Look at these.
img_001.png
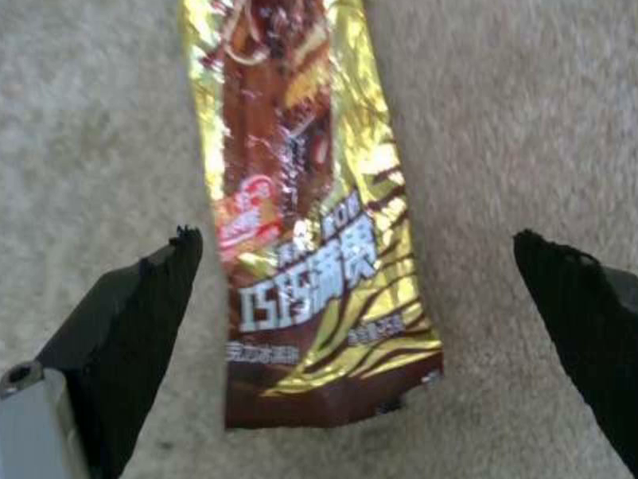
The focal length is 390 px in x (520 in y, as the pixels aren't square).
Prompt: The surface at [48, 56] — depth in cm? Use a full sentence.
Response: The surface at [48, 56] appears at a camera distance of 17.8 cm.

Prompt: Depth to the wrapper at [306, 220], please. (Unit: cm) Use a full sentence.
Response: Relative to the camera, the wrapper at [306, 220] sits at a depth of 14.4 cm.

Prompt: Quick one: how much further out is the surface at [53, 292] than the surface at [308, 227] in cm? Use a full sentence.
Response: The range offset of the surface at [53, 292] beyond the surface at [308, 227] is 2.7 cm.

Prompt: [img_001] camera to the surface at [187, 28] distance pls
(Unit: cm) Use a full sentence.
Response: The depth of the surface at [187, 28] is 16.0 cm.

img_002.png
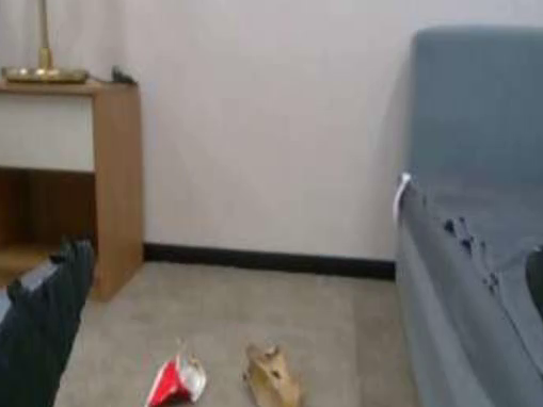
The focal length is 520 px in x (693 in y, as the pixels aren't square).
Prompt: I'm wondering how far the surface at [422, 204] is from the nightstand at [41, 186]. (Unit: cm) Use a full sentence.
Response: A straight line from the nightstand at [41, 186] to the surface at [422, 204] would be 122.1 cm long.

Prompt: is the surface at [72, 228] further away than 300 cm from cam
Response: no

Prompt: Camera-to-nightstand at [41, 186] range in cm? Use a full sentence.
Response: Relative to the camera, the nightstand at [41, 186] sits at a depth of 166.9 cm.

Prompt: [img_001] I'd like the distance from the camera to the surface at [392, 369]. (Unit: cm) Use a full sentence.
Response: Seen from the camera, the surface at [392, 369] lies at a depth of 13.3 cm.

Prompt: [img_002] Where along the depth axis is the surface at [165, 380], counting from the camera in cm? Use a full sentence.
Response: The surface at [165, 380] is at a depth of 103.8 cm.

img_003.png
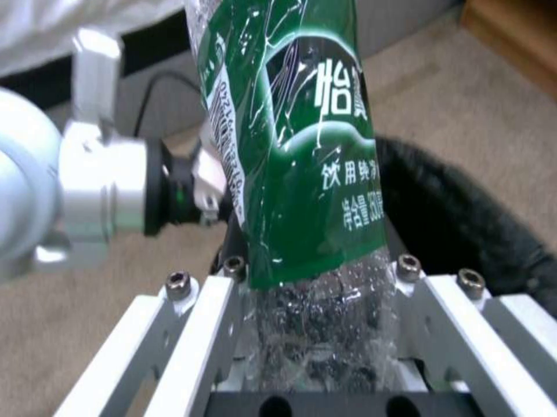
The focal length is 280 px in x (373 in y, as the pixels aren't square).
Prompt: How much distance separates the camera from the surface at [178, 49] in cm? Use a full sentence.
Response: Seen from the camera, the surface at [178, 49] lies at a depth of 67.8 cm.

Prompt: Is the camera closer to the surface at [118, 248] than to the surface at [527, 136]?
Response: yes

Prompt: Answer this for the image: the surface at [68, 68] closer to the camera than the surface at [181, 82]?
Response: yes

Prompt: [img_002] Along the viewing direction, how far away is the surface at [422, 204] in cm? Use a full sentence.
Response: From where the picture was taken, the surface at [422, 204] is about 101.4 cm away.

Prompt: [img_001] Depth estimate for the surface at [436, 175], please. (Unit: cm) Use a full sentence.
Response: The z-distance from the camera to the surface at [436, 175] is 15.3 cm.

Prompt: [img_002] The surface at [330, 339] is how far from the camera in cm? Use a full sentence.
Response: The camera sees the surface at [330, 339] at a depth of 129.9 cm.

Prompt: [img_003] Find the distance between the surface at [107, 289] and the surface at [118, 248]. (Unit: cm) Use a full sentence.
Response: Measured in 3D, the distance from the surface at [107, 289] to the surface at [118, 248] is 7.7 cm.

